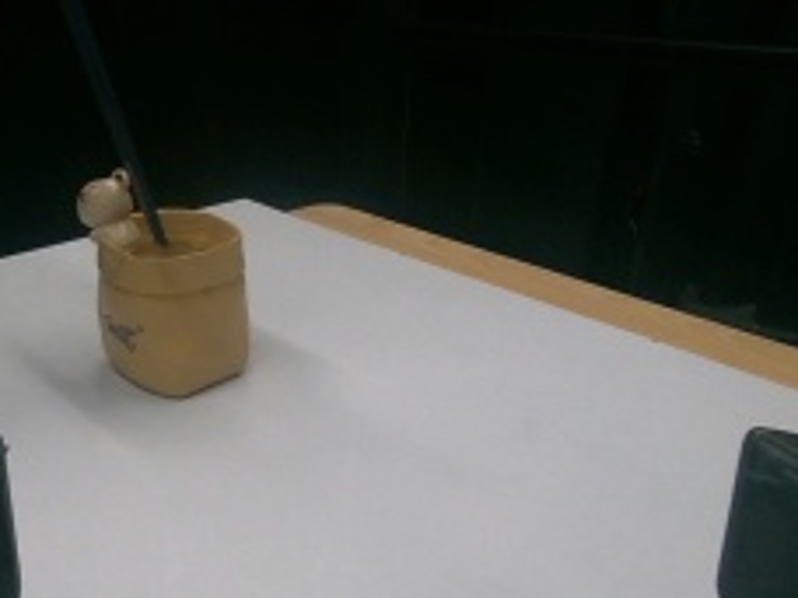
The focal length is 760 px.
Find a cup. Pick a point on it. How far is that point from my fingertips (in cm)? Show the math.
Where the fingertips would meet: at (356, 453), depth ≈ 11.2 cm
Cup: at (169, 292), depth ≈ 36.4 cm
Forward = object depth - fingertip depth = 36.4 - 11.2 = 25.2 cm
Right of the fingertips ≈ -6.9 cm
Down from the fingertips ≈ -6.2 cm
Straight-line distance = sqrt(forward^2 + right^2 + down^2) = sqrt(25.2^2 + (-6.9)^2 + (-6.2)^2) = 26.9 cm
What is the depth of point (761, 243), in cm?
187.9
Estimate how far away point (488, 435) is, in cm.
36.3
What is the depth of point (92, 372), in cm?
42.1
